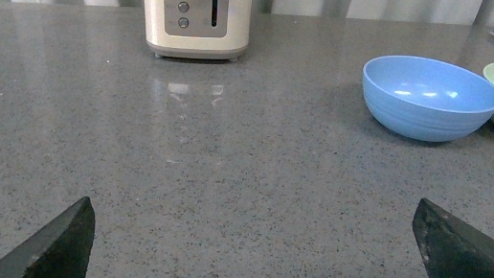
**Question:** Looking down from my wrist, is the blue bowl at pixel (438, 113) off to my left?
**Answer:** no

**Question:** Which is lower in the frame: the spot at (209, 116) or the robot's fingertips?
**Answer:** the robot's fingertips

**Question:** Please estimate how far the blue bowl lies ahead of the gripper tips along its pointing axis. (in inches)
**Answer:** 9.1

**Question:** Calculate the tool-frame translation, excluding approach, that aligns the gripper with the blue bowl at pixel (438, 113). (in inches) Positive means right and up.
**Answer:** 7.8, -3.5

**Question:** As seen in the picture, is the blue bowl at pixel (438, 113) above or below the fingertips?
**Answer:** above

